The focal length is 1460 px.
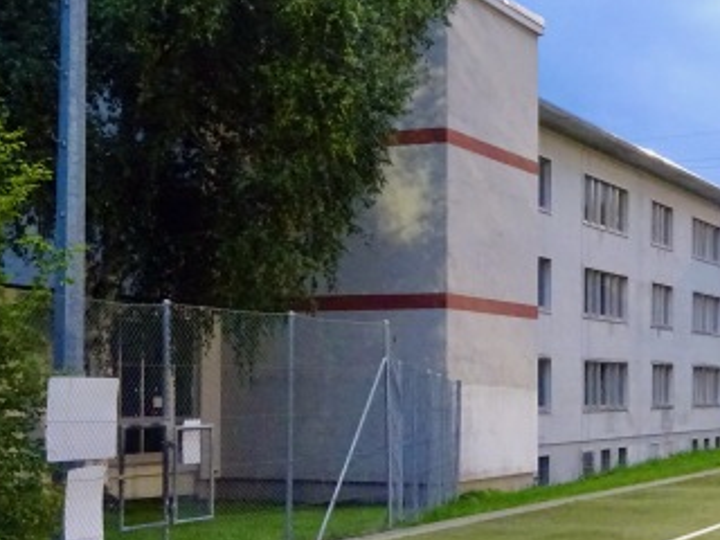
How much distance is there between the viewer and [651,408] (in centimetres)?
4590

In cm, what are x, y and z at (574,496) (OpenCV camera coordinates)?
(375, 396, 2524)

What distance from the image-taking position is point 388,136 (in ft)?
77.9

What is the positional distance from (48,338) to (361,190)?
10.6 metres

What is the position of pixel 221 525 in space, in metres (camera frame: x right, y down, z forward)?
(-1.97, 3.64, 20.88)

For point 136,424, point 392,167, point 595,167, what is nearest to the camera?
point 136,424

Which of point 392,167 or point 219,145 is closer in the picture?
point 219,145

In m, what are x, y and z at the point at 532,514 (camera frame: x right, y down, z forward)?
(2.55, 3.62, 21.41)

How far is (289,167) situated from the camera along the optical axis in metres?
21.3

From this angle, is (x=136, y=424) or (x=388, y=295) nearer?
(x=136, y=424)

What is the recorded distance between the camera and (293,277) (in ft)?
74.1

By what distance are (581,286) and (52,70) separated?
2277cm

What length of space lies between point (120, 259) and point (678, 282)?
2955 cm

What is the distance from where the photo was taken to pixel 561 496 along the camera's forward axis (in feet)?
83.6

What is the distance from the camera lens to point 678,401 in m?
48.6

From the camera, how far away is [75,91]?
14.0 meters

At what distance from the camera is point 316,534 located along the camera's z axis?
61.1ft

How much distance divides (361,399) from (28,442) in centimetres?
1487

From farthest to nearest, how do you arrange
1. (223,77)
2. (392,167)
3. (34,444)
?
(392,167) > (223,77) > (34,444)

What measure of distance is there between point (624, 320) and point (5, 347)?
3312 centimetres

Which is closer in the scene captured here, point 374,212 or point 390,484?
point 390,484

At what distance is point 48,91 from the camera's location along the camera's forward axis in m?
20.8

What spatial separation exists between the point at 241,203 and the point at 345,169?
1.65 meters
